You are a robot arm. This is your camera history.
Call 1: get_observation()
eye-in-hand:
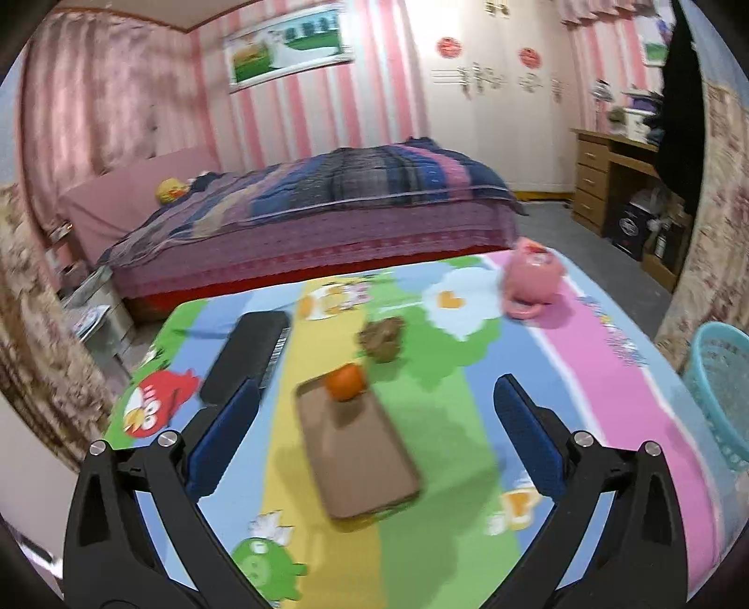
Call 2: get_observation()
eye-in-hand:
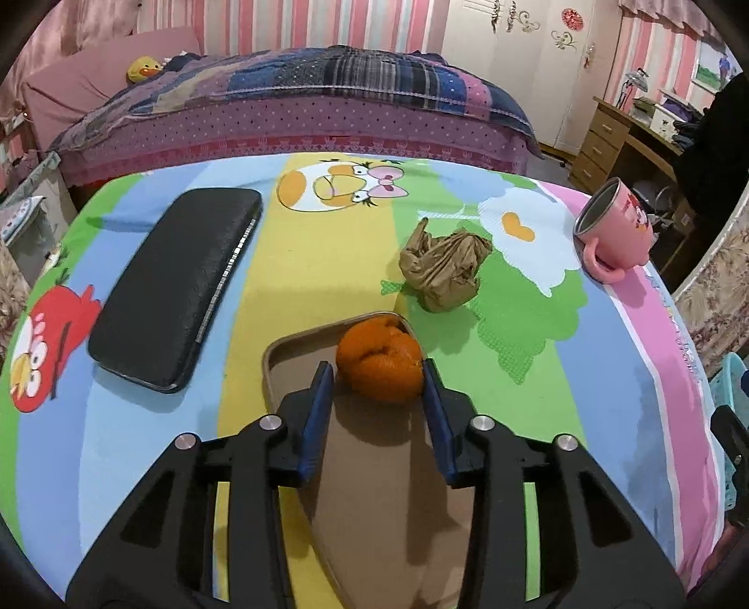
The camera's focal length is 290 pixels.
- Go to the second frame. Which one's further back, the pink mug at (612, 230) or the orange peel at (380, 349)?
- The pink mug is more distant.
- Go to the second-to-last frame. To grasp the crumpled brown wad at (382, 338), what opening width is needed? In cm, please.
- The crumpled brown wad at (382, 338): about 4.5 cm.
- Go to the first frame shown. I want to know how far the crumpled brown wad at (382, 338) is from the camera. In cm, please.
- The depth is 28.6 cm.
